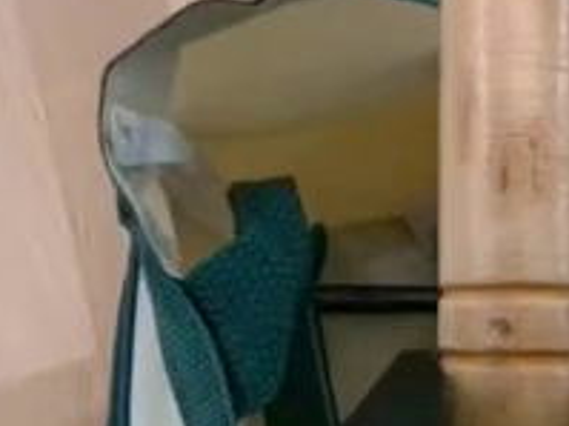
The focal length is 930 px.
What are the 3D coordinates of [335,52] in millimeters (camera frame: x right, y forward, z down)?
(10, 177, -30)

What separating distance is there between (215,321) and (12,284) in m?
0.168

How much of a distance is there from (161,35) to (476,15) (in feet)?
0.228

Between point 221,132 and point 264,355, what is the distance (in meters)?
0.046

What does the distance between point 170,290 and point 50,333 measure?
153mm

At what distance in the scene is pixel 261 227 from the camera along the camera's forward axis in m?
0.153

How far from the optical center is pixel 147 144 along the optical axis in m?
0.162

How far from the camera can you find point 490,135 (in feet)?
0.341

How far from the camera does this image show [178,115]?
0.168m

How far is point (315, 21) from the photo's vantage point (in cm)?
17.3

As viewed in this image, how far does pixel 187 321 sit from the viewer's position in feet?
0.485

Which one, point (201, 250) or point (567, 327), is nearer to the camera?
point (567, 327)

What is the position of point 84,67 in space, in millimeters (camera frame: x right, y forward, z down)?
(-64, 320, -48)

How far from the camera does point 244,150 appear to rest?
0.568 feet

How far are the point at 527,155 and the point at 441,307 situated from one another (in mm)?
20

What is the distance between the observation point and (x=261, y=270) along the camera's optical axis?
149 millimetres

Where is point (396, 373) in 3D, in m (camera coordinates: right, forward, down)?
(0.012, 0.098, 0.017)

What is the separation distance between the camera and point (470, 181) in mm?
104
